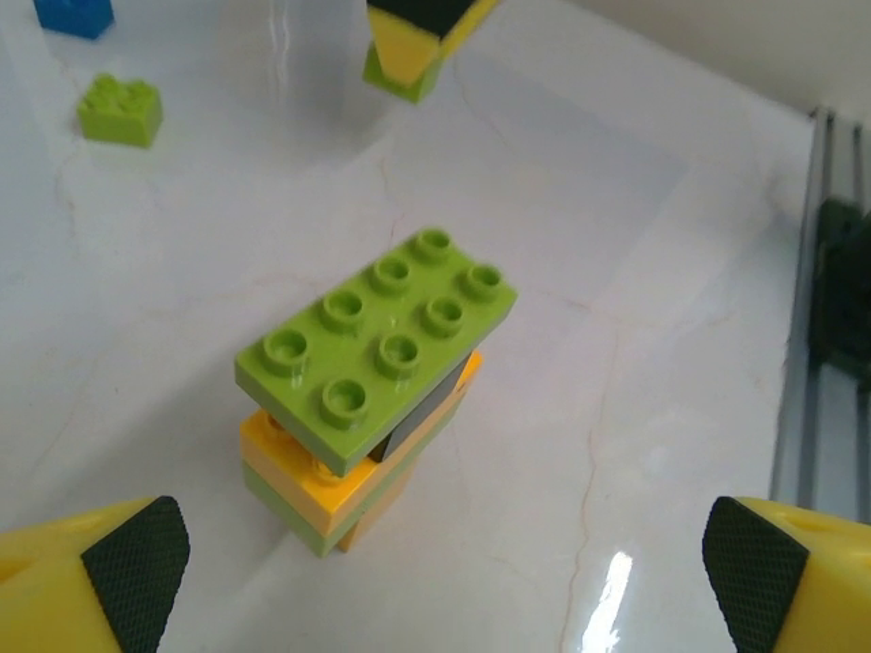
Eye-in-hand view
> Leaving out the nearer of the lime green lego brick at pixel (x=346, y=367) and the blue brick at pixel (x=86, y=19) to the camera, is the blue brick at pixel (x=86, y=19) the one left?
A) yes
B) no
A) yes
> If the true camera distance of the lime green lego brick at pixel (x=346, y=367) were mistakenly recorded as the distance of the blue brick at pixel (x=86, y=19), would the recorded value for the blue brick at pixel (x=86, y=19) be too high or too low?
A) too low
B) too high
A) too low
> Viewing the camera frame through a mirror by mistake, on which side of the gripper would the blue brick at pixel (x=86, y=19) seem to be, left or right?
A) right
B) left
A) right
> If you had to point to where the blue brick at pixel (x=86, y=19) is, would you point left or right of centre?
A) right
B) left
B) left
